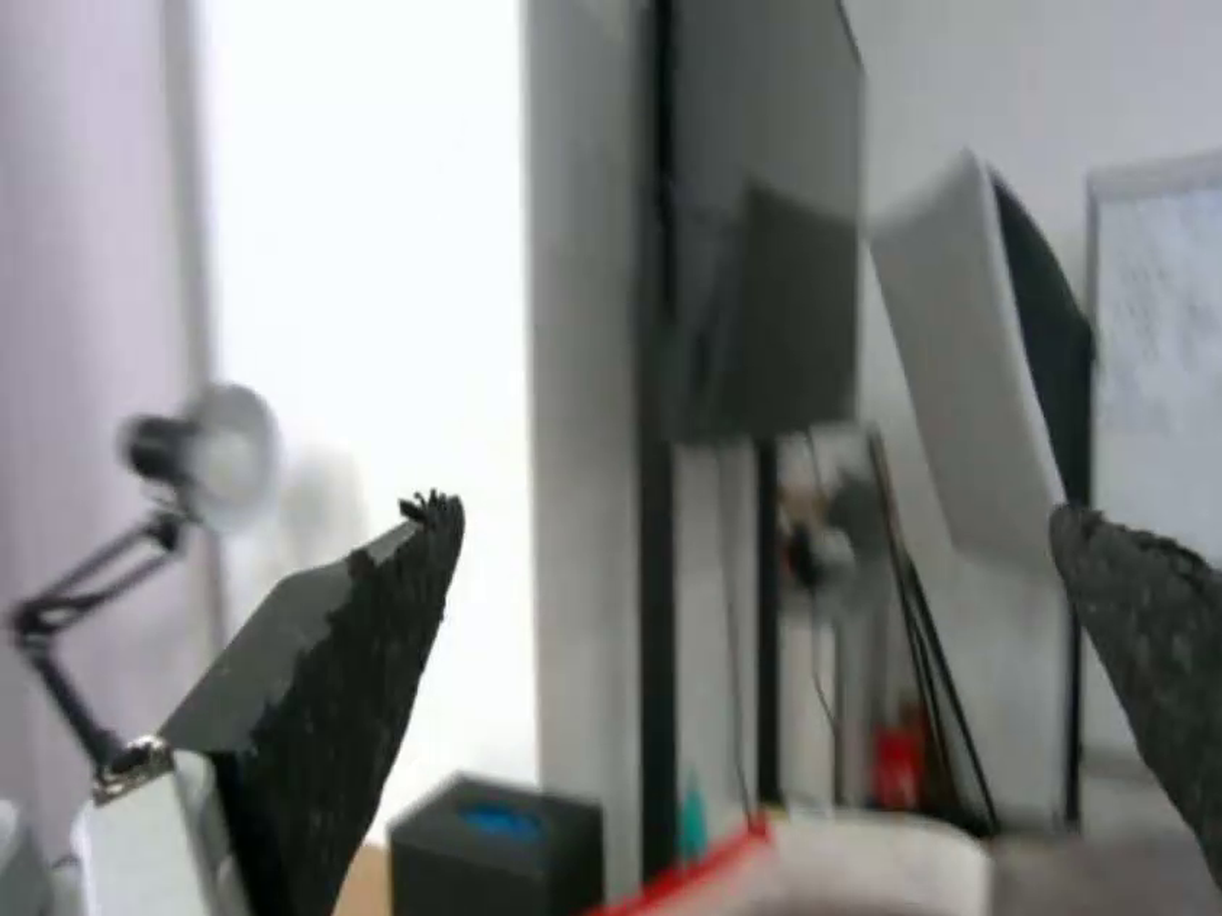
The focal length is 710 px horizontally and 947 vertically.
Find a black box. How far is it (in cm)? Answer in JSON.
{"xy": [495, 864], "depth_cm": 69.4}
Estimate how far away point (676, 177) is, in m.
0.809
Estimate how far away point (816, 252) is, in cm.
124.9
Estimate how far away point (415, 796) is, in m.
0.891
